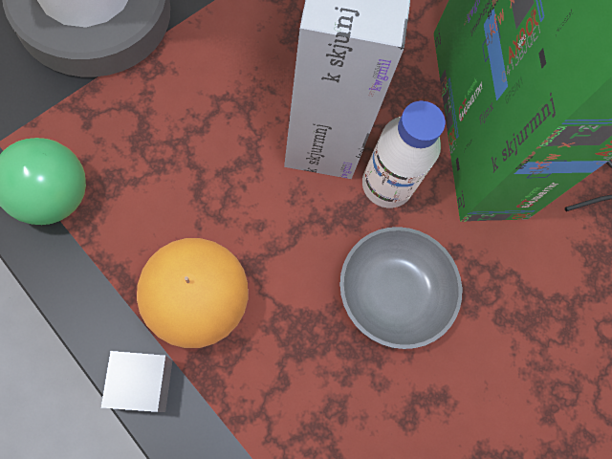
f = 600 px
Input: Which is the closer of the two, the bottle at x=404, y=155 or the spot at pixel x=484, y=217?
Output: Should be the bottle at x=404, y=155.
Input: Give the depth of the cube at x=137, y=382 relative to the camera.
Output: I'd say 41.7 cm.
Input: For this image, determine the depth of the box at x=341, y=80.
Output: 37.4 cm, roughly.
Input: 30 cm — is the spot at pixel x=55, y=146 closer than that to the camera? Write 1 for yes and 0 for no.
Output: 0
Input: At what distance from the camera does the spot at pixel x=286, y=59 appear?
Output: 54.8 cm, roughly.
Input: Not the pixel distance, the real one: how far is the box at x=341, y=80 from the bottle at x=404, y=155?
Output: My estimate is 8.1 cm.
